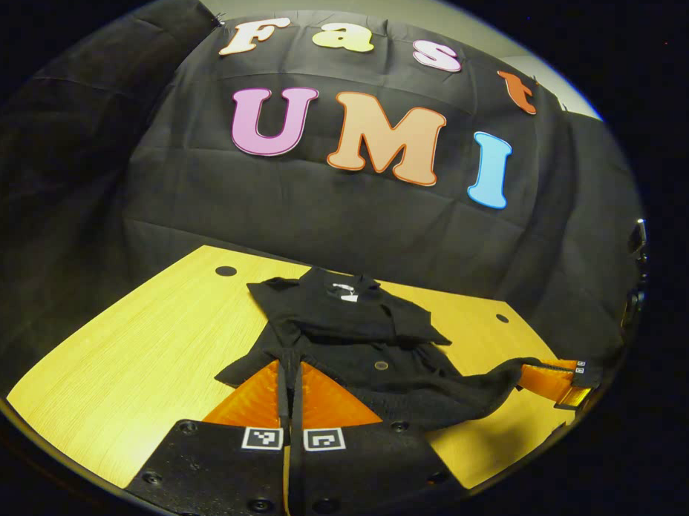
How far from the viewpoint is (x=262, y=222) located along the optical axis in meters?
0.68

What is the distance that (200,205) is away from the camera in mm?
658

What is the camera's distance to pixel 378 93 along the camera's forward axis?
1.863 feet

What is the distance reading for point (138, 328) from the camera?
232 millimetres

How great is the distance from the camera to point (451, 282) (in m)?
0.73

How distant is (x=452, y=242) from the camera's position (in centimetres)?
70.4

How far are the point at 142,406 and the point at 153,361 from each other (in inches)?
3.17

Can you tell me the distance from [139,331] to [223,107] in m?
0.83

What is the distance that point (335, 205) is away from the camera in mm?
661

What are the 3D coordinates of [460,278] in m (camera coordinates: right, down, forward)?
(0.394, 0.074, 0.719)

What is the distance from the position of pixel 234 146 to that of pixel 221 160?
0.229 ft

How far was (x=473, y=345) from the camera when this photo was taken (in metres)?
0.41

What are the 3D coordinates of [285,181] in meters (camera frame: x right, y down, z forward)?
(-0.165, -0.259, 0.643)

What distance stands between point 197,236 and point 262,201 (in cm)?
27.9

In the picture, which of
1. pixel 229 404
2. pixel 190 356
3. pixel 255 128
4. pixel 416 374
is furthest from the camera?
pixel 255 128

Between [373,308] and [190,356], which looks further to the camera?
[373,308]

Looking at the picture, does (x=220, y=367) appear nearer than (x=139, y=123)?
Yes

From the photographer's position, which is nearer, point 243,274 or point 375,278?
point 243,274

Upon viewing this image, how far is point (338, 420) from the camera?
8.1 centimetres

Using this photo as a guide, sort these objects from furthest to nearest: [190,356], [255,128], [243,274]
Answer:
[255,128], [243,274], [190,356]

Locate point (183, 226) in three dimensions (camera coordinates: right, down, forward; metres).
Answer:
(-0.551, -0.131, 0.671)

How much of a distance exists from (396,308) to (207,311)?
1.102 ft

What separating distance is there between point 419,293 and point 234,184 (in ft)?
2.17
